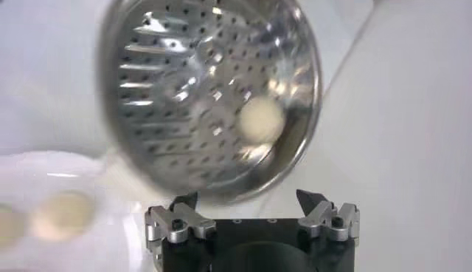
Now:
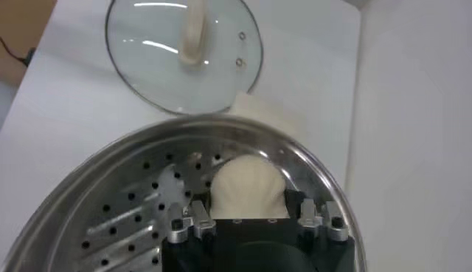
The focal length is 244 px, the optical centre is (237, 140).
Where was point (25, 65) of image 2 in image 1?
out of view
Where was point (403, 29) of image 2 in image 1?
[399, 26]
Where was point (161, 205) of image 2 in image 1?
[202, 31]
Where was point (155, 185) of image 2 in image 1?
[202, 16]
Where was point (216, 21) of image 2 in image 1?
out of view
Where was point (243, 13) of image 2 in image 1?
out of view
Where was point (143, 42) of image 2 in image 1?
out of view
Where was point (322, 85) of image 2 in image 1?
[324, 42]
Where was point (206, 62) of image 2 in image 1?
out of view
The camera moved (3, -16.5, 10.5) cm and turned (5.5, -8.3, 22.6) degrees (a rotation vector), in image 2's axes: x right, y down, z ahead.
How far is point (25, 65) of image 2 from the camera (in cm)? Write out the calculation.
Same point in image 1: out of view, so can't triangulate
Depth ≈ 37.1 cm
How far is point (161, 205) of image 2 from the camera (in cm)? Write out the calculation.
Same point in image 1: (202, 31)
Lens distortion: small
Without the rotation = (202, 31) rotated by (-5.5, 8.3, -22.6) degrees = (205, 73)
Disparity in y = 73 − 205 = -132 px
Pixels from centre = 73 − 140 = -67 px
Depth = (focal length × move down − pixels from centre × move ahead) ÷ disparity = (244 × (-16.5) − (-67) × 10.5) ÷ (-132) = (-4026 − (-703.5)) ÷ (-132) = -3322.5 ÷ (-132) = 25.2 cm
